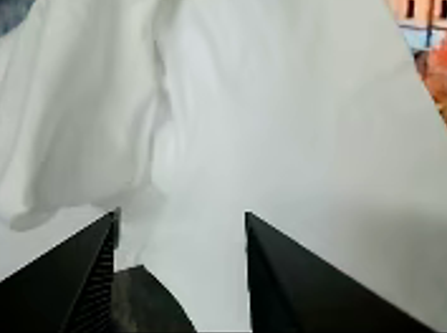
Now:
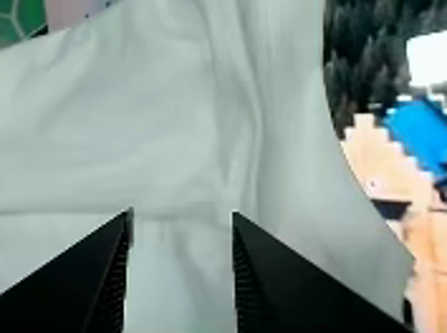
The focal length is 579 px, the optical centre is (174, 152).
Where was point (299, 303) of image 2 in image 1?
on the gripper
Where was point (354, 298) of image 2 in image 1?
on the gripper
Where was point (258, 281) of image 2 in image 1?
on the gripper
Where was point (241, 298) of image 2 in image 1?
on the gripper
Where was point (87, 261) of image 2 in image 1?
on the gripper
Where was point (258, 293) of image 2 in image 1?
on the gripper
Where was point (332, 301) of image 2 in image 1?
on the gripper
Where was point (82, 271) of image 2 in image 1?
on the gripper
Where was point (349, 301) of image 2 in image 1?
on the gripper
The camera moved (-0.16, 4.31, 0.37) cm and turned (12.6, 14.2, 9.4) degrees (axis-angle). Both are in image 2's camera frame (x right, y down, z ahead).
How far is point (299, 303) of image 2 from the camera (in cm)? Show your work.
Same point in image 1: it moves with the camera, so can't triangulate
Depth by eye ≈ 11.1 cm
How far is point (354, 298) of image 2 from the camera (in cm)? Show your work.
Same point in image 1: it moves with the camera, so can't triangulate
Depth by eye ≈ 11.4 cm
